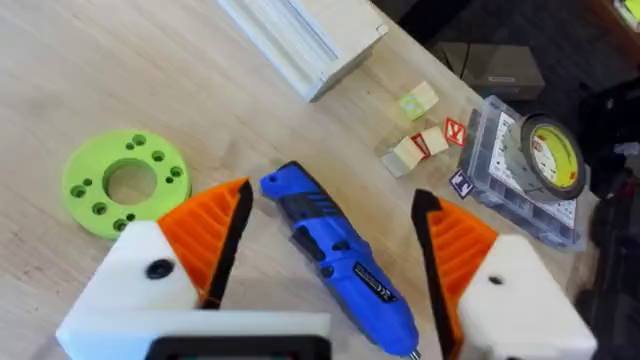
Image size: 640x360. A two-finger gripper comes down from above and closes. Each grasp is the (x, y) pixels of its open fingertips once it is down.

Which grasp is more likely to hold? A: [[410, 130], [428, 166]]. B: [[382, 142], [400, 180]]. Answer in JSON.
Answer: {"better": "A", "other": "off_balance"}

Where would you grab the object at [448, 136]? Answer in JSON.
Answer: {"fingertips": [[410, 128], [431, 167]]}

